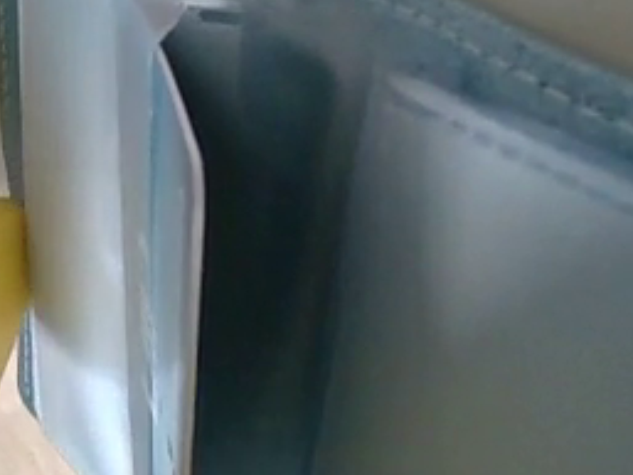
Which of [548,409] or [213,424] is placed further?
[213,424]

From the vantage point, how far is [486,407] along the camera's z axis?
9.1 centimetres

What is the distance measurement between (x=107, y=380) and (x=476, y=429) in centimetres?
6.5

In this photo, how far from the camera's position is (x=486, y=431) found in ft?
0.30

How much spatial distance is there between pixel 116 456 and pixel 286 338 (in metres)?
0.05

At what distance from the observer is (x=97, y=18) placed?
0.12 m

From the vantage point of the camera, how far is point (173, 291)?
9.3 cm

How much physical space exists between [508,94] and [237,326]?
4.6 cm

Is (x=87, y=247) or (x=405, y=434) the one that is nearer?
(x=405, y=434)

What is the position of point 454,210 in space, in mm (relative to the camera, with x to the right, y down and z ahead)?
(12, -2, 87)

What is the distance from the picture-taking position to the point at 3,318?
0.454 ft

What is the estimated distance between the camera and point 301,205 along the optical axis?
102mm

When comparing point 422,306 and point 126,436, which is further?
point 126,436

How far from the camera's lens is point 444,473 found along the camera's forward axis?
97mm

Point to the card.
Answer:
[190, 333]

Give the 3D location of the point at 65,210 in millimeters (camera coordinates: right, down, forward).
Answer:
(-36, -4, 134)

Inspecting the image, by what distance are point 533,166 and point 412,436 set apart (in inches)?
1.28

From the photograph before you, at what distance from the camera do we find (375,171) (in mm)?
93
